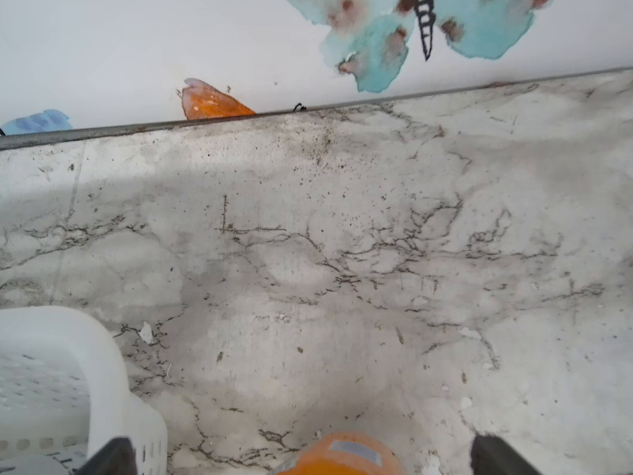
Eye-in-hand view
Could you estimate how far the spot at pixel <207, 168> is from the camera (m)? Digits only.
0.278

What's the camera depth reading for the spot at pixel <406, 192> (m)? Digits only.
0.251

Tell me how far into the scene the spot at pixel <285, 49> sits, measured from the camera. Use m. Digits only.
0.252

